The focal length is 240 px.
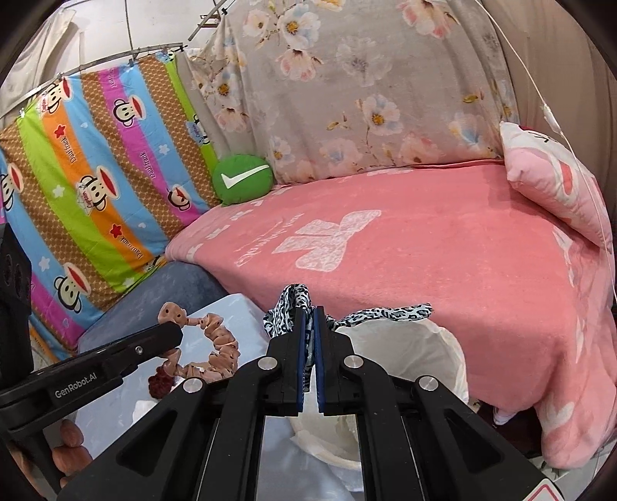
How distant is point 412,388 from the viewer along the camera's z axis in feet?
0.223

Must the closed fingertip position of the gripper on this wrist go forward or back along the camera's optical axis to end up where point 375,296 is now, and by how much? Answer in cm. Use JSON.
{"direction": "forward", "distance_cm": 25.5}

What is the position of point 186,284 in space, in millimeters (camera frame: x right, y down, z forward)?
(-474, 99, 828)

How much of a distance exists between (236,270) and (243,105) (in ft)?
3.092

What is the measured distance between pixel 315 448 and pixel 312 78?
1115 mm

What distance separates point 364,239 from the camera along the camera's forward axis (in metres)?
0.531

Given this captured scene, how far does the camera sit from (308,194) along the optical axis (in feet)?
3.146

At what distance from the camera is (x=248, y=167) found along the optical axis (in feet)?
4.122

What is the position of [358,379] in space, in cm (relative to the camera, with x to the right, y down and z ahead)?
(1.6, 4.1, 7.3)

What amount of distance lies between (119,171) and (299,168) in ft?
3.017

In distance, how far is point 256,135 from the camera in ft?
3.793

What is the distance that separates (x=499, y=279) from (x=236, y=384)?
0.396 m

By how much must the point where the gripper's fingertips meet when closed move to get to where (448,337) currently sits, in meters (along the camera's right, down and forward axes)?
(0.192, 0.073, 0.151)

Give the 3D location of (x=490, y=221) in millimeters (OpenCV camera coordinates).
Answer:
(393, -83, 407)

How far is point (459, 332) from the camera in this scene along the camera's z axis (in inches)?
11.46

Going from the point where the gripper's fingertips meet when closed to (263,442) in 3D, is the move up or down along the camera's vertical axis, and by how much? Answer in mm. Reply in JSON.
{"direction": "down", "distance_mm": 210}

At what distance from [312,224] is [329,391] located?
644mm

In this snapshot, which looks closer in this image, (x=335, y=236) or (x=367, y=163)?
(x=335, y=236)

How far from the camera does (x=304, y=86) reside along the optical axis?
821mm

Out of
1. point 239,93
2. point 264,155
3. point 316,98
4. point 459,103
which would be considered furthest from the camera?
point 264,155

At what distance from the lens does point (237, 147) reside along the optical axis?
1.264m

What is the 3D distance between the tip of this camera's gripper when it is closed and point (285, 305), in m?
0.019

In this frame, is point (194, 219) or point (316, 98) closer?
point (316, 98)

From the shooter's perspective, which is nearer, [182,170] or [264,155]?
[182,170]

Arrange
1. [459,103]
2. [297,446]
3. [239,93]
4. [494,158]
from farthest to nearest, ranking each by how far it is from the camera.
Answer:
[239,93] → [494,158] → [459,103] → [297,446]

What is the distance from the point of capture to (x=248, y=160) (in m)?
1.272

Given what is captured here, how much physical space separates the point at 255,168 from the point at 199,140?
380 mm
